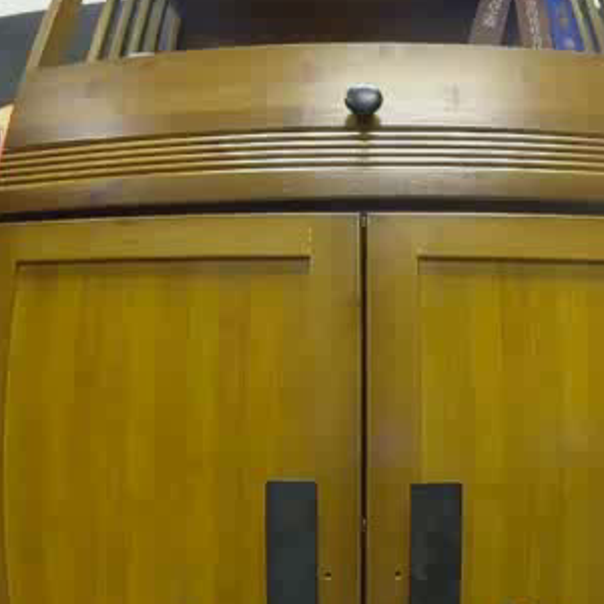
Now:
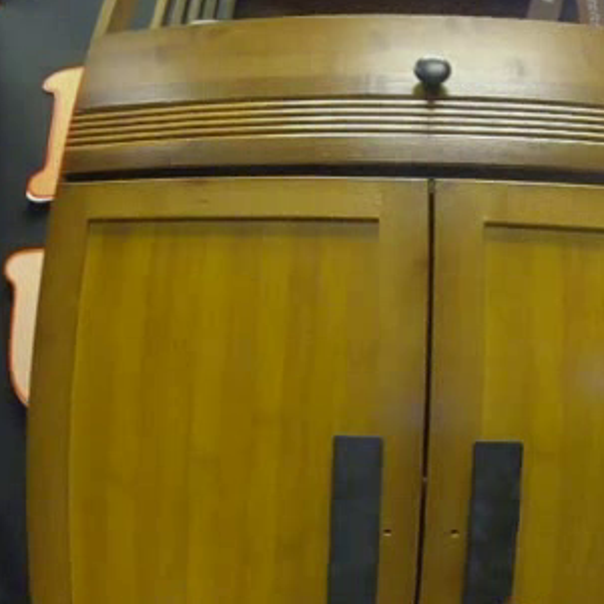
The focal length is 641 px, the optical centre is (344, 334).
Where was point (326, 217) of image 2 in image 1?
[254, 255]
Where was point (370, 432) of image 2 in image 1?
[304, 475]
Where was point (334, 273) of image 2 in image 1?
[264, 313]
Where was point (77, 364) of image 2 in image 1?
[7, 409]
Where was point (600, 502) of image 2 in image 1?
[548, 538]
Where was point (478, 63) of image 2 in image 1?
[413, 91]
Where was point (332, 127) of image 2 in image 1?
[264, 161]
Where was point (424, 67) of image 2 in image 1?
[355, 96]
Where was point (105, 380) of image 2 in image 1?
[37, 425]
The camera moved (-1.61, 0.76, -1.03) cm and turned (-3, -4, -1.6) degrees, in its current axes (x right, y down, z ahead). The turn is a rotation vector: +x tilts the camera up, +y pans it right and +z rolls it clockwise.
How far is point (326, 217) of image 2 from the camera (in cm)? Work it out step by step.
In image 1: (254, 255)
Lens distortion: too large to triangulate
Depth ≈ 43.3 cm
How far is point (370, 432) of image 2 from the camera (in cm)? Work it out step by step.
In image 1: (304, 475)
Lens distortion: too large to triangulate
Depth ≈ 41.6 cm
